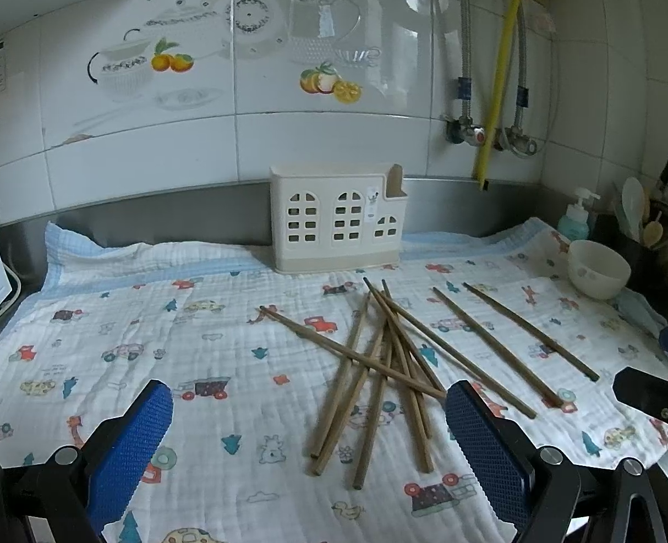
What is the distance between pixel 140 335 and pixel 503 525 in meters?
0.393

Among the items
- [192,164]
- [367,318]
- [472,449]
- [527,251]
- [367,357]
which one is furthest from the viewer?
[527,251]

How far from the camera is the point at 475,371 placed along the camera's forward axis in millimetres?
305

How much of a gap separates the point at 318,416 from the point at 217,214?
356mm

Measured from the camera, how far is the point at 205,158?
0.475 metres

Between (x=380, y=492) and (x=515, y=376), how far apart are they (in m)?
0.193

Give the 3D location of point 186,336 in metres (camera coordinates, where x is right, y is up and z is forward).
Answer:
(-0.159, -0.070, 0.338)

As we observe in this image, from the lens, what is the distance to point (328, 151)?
0.525 m

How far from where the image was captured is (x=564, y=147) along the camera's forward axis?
579mm

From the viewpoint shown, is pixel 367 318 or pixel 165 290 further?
pixel 165 290

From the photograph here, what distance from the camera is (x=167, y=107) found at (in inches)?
16.51

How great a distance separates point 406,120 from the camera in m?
0.535

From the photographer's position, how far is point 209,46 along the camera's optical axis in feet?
1.296

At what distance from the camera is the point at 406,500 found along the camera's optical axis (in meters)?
0.193

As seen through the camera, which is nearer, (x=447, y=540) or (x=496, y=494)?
(x=496, y=494)

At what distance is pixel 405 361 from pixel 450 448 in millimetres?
99

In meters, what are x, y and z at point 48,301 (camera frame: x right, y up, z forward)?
(-0.425, -0.040, 0.373)

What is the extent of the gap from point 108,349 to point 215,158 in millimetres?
320

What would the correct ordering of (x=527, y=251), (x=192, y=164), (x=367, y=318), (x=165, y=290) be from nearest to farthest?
1. (x=367, y=318)
2. (x=165, y=290)
3. (x=192, y=164)
4. (x=527, y=251)

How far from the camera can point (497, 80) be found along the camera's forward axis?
19.52 inches

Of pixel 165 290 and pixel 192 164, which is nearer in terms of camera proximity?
pixel 165 290

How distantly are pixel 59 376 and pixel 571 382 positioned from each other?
1.808ft

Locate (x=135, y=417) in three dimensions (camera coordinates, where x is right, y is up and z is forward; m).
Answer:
(-0.055, -0.041, 0.077)
